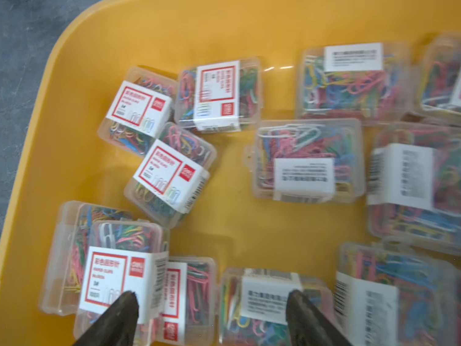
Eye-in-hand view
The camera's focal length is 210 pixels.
**Along the line the hand is pointing, how far ahead of the fingertips does the paper clips at (187,297) lie? [cm] Return JSON.**
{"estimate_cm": 2.9}

**Robot self-check: advance 2 cm in gripper direction; still short of the storage box at (19,223)? Return JSON.**
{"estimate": true}

**Along the gripper's own up/down axis, how far is the storage box at (19,223) from the gripper's pointing line? [cm] Return JSON. Use signs: + is down.**
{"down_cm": -0.8}

**Which way is the paper clips at (187,297) from the gripper, left or right? Return JSON.**
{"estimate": "left"}

**Where's the storage box at (19,223) relative to the claw, left or right? Return JSON.**
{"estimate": "left"}

